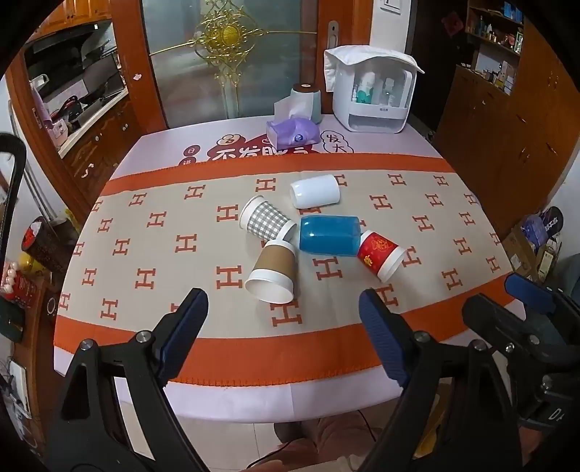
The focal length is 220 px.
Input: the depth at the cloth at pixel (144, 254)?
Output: ~40.0 cm.
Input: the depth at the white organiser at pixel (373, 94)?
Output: ~60.3 cm.
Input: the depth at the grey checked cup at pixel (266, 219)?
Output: ~38.1 cm.
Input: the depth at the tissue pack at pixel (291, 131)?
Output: ~58.9 cm.
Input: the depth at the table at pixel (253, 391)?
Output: ~26.1 cm.
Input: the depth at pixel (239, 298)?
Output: ~35.4 cm.
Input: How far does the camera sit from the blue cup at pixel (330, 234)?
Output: ~37.1 cm.
